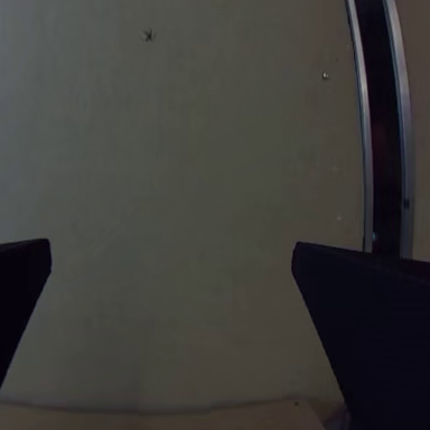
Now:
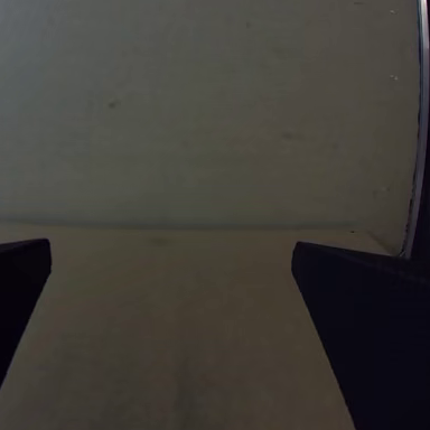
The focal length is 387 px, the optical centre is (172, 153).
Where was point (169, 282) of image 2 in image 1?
out of view
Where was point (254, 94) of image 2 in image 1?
[209, 312]
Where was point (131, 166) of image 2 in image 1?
[107, 368]
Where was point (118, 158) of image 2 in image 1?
[95, 362]
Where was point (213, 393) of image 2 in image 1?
out of view
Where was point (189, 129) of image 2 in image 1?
[154, 341]
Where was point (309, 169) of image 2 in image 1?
[258, 362]
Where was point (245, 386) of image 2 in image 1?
out of view
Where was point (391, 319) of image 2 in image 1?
on the gripper
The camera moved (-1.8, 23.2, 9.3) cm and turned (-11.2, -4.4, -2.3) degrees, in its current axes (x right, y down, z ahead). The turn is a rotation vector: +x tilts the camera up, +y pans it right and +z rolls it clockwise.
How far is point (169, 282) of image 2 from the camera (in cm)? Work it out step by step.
In image 1: out of view, so can't triangulate
Estimated depth ≈ 40.6 cm
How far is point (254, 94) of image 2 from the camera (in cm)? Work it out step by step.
In image 1: (209, 312)
Lens distortion: too large to triangulate
Estimated depth ≈ 54.4 cm
